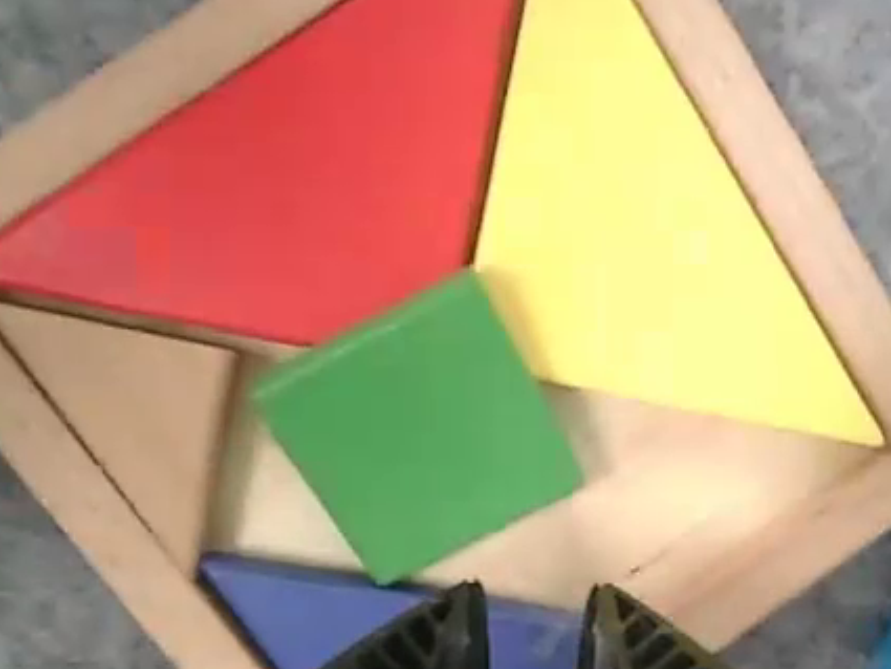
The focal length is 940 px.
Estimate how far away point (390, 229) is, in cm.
13.5
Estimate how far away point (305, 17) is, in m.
0.130
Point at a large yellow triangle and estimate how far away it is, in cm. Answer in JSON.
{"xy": [644, 238], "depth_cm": 14.0}
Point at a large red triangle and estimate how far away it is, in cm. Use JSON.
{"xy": [311, 173], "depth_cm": 13.2}
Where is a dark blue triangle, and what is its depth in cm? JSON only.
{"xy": [319, 602], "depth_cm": 14.2}
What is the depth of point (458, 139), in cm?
13.4
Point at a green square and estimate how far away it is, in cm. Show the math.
Location: (418, 426)
Endpoints: (311, 489), (530, 374)
Apparent span = √((530 - 311)² + (489 - 374)²) = 247 px
Real span ≈ 3.6 cm
Depth = focal length × real span / apparent span = 940 × 3.6 / 247 = 13.7 cm
